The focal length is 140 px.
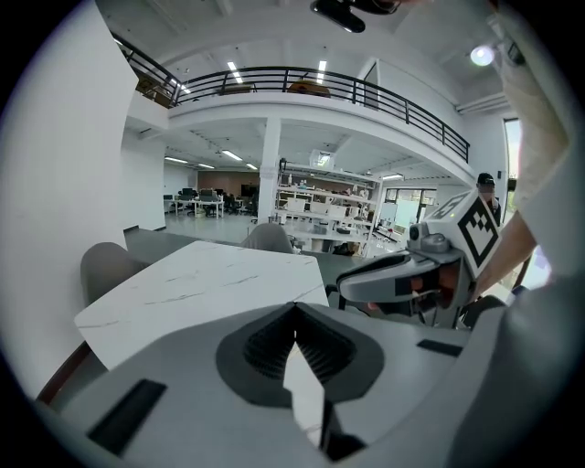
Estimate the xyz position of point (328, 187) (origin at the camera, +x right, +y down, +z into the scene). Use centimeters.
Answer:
(136.3, -183.0, 511.5)

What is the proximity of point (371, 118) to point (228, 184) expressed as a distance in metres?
5.50

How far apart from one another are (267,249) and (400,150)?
10.407 feet

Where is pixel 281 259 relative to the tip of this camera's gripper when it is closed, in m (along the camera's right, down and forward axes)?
(-0.067, 0.063, 0.546)

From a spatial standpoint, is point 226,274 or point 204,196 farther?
point 204,196

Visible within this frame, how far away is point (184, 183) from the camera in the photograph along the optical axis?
506.3 centimetres

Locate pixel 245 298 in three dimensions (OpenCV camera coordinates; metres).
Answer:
(-0.142, 0.189, 0.378)

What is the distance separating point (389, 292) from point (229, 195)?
6.37 meters

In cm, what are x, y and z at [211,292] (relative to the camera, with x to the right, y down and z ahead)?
(-25.1, 17.8, 37.1)

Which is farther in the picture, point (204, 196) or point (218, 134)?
point (204, 196)

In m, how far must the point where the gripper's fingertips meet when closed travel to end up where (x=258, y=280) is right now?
0.40

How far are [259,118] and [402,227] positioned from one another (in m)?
6.17

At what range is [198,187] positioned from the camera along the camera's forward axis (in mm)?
5464

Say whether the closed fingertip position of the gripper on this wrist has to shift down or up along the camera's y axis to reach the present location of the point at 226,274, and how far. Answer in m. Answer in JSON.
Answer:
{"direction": "down", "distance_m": 0.094}

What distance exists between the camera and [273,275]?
0.52 metres

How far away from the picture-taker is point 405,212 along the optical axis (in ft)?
15.81

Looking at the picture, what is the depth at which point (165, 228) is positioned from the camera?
11.059ft

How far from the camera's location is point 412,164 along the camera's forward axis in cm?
270.1

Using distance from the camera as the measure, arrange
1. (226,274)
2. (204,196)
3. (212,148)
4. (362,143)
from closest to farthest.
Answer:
(226,274), (362,143), (212,148), (204,196)

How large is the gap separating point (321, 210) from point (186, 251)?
253.0cm

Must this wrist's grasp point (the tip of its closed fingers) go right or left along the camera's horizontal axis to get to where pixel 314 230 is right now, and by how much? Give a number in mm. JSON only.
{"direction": "right", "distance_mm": 430}

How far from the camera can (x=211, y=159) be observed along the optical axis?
4.88 m

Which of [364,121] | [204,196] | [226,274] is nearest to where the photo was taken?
[226,274]

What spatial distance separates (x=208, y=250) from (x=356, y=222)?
2.49m

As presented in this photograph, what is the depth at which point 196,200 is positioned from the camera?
519.6 centimetres

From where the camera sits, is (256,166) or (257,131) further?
(256,166)

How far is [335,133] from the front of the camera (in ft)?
8.76
